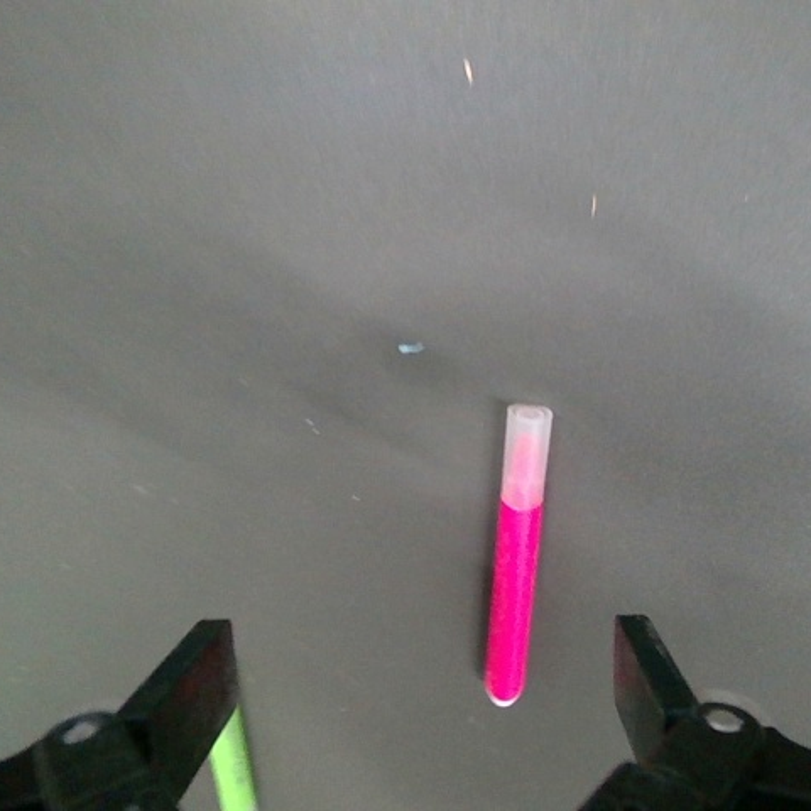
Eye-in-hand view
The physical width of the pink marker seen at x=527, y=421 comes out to 0.017 m.
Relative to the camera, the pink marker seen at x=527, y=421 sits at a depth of 0.227 m.
